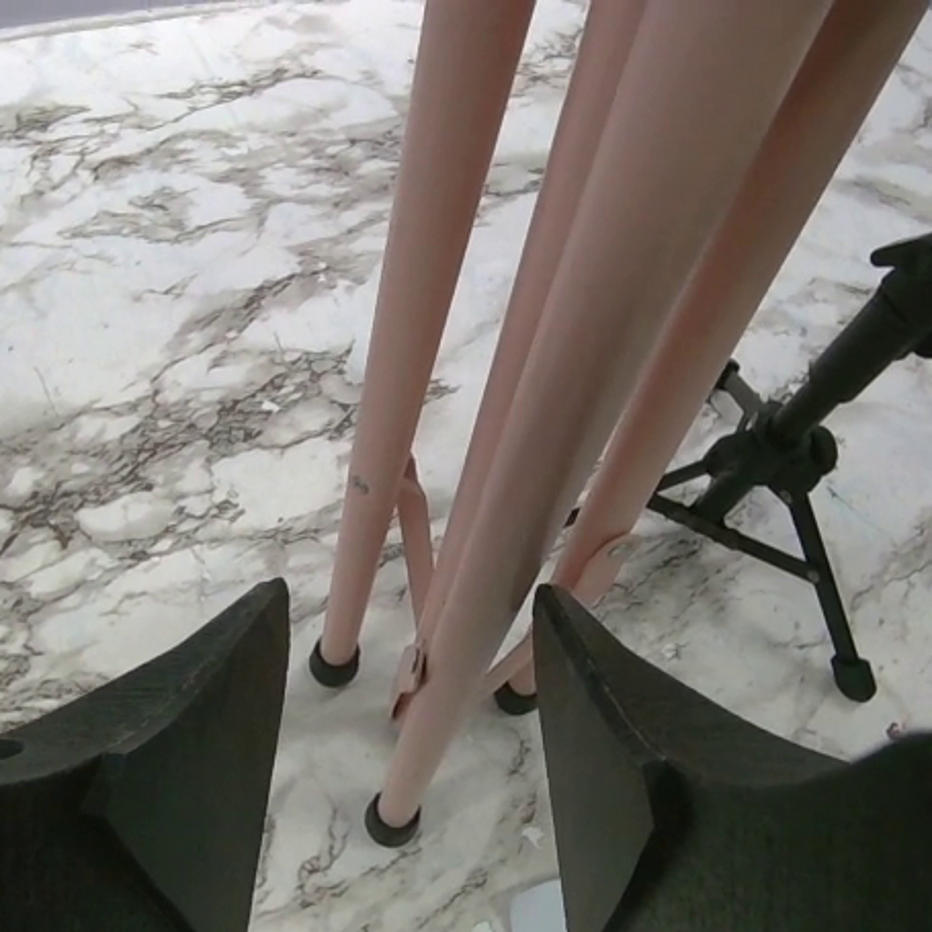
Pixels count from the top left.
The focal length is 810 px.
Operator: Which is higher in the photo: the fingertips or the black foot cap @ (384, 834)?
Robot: The fingertips are higher in the photo.
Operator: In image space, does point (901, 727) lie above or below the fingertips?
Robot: Point (901, 727) appears below the fingertips in the photo.
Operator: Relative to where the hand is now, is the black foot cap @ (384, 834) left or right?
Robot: Easy: left.
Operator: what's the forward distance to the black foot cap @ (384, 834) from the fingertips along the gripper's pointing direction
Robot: I'd say 1.4 centimeters.
